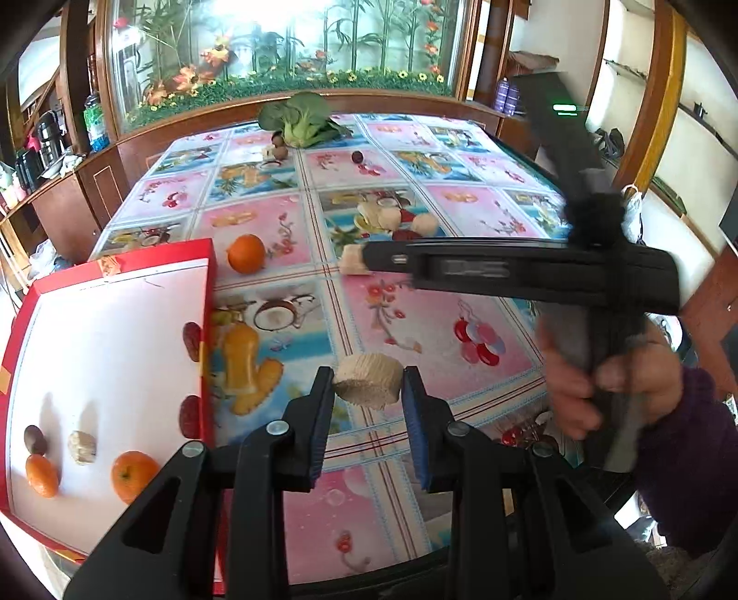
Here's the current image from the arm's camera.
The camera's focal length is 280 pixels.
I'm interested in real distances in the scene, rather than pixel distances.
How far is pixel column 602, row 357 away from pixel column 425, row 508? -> I'd say 12.1 cm.
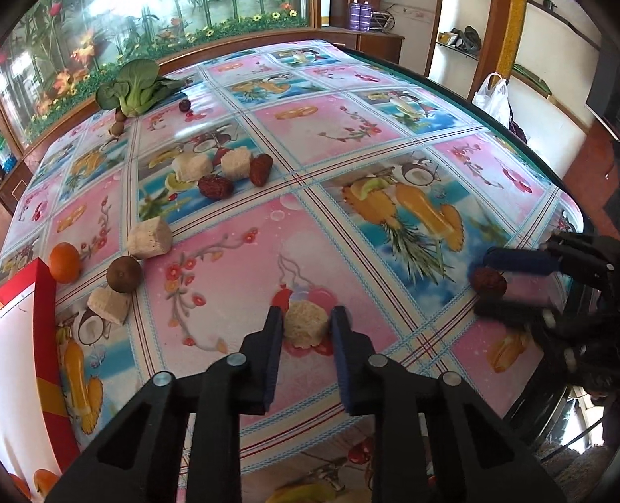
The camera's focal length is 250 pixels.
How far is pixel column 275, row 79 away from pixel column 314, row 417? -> I'd say 43.4 cm.
